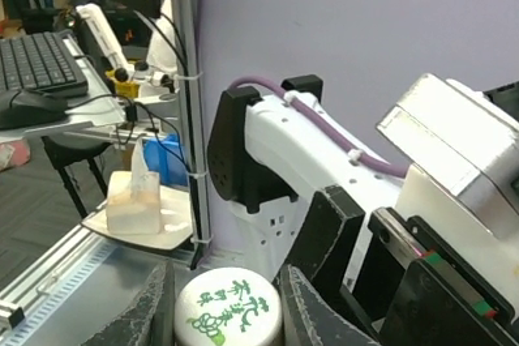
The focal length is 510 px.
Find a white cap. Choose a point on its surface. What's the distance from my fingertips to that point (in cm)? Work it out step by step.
Where the fingertips would meet: at (233, 278), depth ≈ 14.9 cm
White cap: at (230, 314), depth ≈ 11.7 cm
Ahead = object depth - fingertip depth = 11.7 - 14.9 = -3.2 cm
Right of the fingertips ≈ 0.0 cm
Down from the fingertips ≈ 0.4 cm
Straight-line distance = sqrt(ahead^2 + right^2 + down^2) = sqrt((-3.2)^2 + 0.0^2 + 0.4^2) = 3.2 cm
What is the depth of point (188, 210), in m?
1.042
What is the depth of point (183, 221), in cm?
101.3
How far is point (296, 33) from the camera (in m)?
0.722
